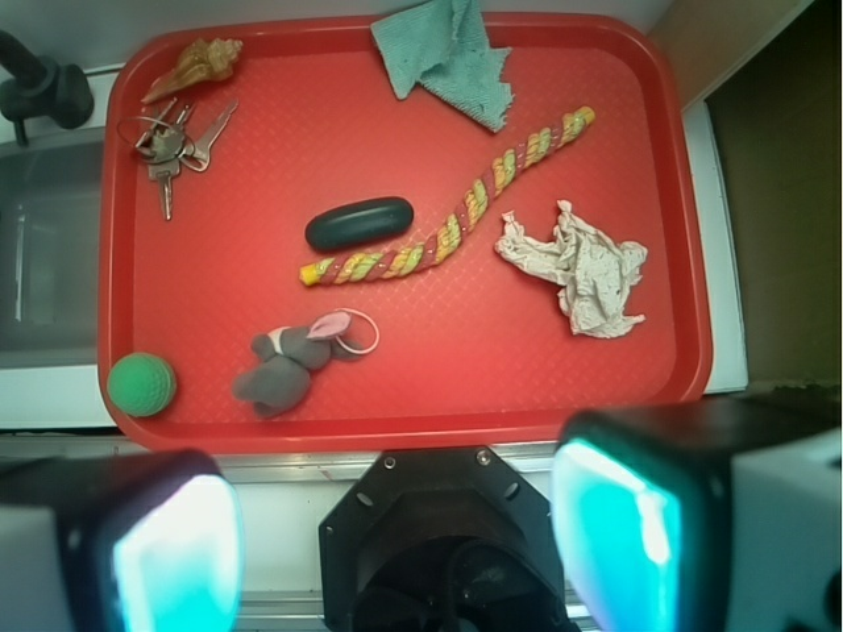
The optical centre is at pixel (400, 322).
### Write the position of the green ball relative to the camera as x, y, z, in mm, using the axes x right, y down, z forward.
-159, 37, 259

